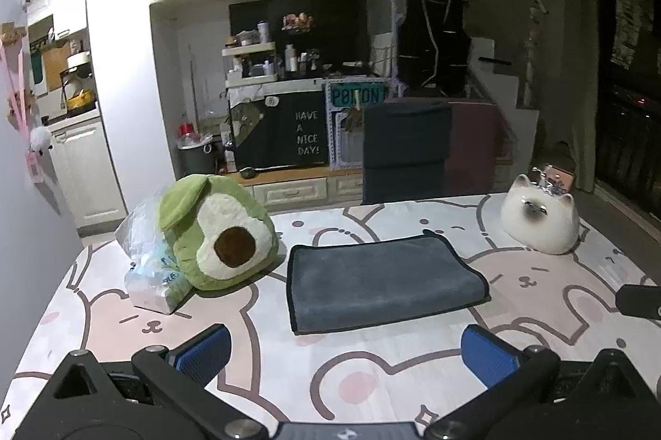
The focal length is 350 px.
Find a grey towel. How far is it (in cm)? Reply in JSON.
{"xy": [345, 287], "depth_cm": 53.7}
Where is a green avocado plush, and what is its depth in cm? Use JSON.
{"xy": [220, 235], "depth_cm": 52.5}
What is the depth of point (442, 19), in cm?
175.7
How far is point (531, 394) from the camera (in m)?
0.073
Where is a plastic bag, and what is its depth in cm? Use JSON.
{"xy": [155, 283], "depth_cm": 47.9}
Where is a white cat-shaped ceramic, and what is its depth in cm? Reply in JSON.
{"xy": [540, 220], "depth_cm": 59.8}
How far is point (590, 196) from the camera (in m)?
2.517
